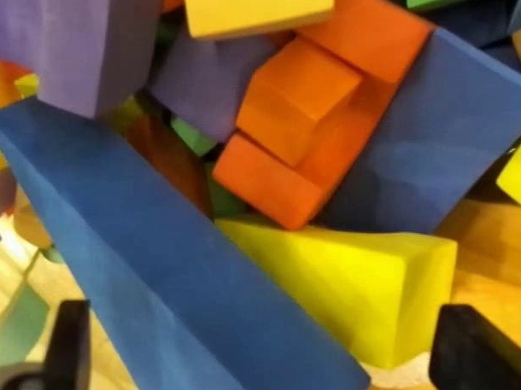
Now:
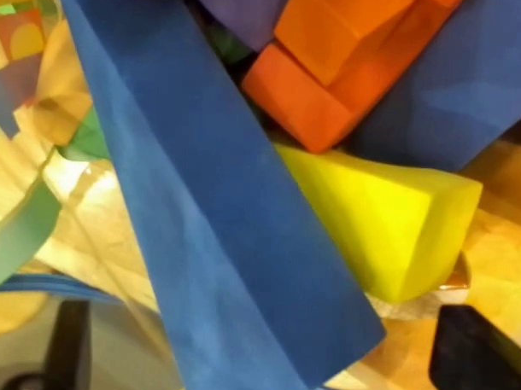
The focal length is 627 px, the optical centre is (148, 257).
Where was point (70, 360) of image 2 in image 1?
on the gripper
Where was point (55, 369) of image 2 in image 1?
on the gripper
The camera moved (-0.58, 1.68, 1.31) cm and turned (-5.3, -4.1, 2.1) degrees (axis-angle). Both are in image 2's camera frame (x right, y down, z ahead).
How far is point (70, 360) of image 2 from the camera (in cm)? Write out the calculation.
Same point in image 1: it moves with the camera, so can't triangulate
Estimated depth: about 12.6 cm
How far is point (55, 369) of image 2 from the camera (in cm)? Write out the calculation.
Same point in image 1: it moves with the camera, so can't triangulate
Estimated depth: about 12.3 cm
